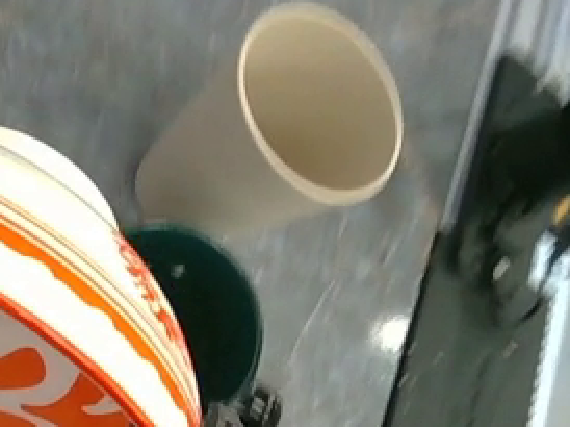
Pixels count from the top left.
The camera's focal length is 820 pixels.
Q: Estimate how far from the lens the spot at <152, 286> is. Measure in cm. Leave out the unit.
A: 13.0
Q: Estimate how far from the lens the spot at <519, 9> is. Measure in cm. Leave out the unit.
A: 69.9
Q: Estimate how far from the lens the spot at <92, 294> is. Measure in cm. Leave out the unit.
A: 11.0
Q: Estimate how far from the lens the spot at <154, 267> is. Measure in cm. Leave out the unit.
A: 37.4
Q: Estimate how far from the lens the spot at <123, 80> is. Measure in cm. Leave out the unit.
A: 46.0
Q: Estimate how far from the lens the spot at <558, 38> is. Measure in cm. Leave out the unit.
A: 72.1
